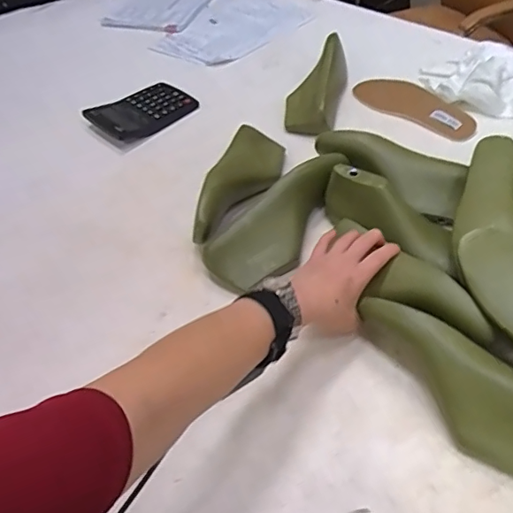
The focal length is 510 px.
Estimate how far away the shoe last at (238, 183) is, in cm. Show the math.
Edge pixels: (269, 138), (196, 243)
Actual size: about 18.6 cm
Size in the image = sqrt((269 - 196)^2 + (243 - 138)^2) = 128 px
Distance = focal length * actual size / size in the image = 510 * 18.6 / 128 = 74.1 cm
